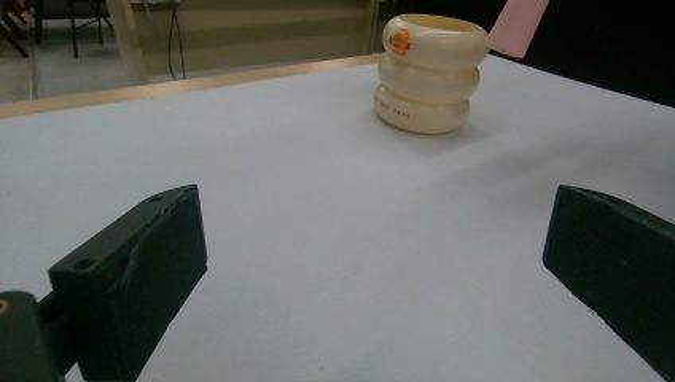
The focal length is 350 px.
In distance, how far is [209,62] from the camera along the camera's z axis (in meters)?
1.496

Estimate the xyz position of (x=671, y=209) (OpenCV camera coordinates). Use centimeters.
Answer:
(27.4, 1.5, 28.2)

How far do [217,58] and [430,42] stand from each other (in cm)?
142.4

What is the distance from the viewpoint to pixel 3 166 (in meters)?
0.252

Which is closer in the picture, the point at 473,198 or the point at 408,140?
the point at 473,198

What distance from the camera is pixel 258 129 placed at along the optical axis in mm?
334

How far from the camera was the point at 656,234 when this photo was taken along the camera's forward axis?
2.64 inches

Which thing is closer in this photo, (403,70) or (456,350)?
(456,350)

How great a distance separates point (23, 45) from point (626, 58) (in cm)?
366.7

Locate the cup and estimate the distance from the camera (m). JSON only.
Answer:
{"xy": [430, 74], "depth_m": 0.319}

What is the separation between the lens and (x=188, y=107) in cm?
36.2

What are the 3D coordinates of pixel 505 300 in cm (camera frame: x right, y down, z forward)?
(9.5, 6.1, 19.4)

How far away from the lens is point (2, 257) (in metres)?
0.188

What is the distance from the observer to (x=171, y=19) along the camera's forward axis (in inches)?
52.73

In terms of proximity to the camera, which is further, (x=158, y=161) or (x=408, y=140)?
(x=408, y=140)

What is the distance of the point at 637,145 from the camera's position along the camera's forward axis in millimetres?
379

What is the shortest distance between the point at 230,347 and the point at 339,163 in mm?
177

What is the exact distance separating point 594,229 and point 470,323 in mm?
118
